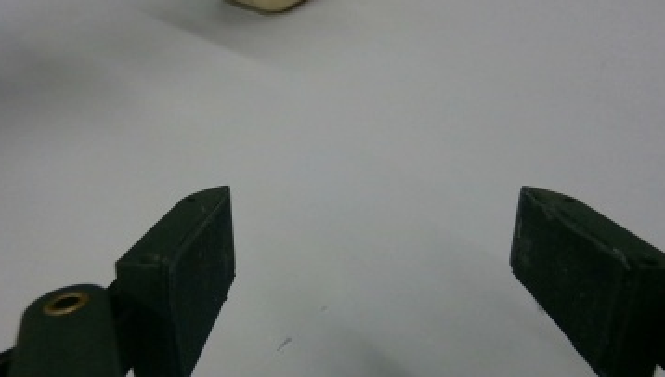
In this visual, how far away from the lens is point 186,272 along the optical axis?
0.070m

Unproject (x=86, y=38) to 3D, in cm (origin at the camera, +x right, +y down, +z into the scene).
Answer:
(-20.0, -12.3, 32.8)

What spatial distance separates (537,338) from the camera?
0.457ft

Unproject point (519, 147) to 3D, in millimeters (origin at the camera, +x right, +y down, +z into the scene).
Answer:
(94, -21, 201)

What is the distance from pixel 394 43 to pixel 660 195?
179 millimetres

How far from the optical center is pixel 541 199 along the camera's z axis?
0.087 meters

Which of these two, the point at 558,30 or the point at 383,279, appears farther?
the point at 558,30

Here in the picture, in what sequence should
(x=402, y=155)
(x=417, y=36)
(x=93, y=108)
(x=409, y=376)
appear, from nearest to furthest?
(x=409, y=376) < (x=402, y=155) < (x=93, y=108) < (x=417, y=36)

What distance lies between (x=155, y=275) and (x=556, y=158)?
190mm

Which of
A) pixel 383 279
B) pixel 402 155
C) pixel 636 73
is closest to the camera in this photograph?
pixel 383 279

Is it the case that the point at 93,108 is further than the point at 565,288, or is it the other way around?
the point at 93,108

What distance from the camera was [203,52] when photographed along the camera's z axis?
29.4 cm

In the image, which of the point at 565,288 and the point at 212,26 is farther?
the point at 212,26

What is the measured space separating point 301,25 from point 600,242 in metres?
0.284

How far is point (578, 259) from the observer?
7.5 cm

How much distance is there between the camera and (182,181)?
0.680 ft

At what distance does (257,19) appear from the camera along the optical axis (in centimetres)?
32.3

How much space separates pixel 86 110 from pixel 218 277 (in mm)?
231

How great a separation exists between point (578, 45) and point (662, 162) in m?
0.107

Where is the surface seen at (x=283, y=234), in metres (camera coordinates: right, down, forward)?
(-0.022, 0.020, 0.179)

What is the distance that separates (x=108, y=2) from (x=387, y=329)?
0.394 metres

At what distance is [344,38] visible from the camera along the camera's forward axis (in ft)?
0.953

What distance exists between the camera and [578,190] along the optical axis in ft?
0.591
